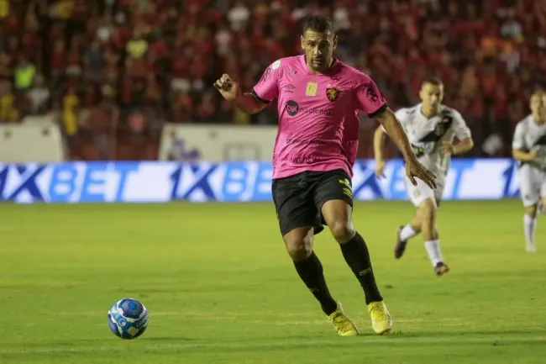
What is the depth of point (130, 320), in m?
16.906
